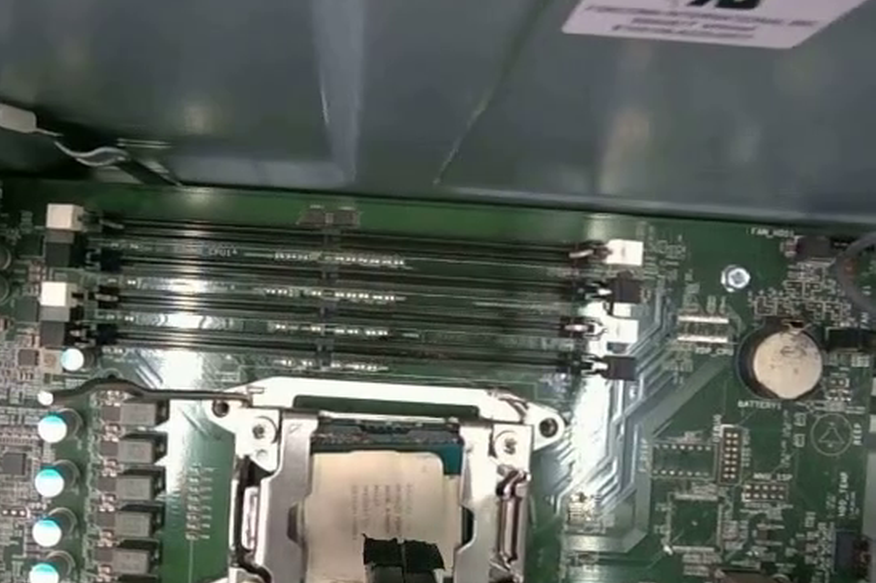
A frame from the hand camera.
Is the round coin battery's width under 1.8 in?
Yes.
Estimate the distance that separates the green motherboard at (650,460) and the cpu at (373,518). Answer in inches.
3.3 in.
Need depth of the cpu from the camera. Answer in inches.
6.9 in.
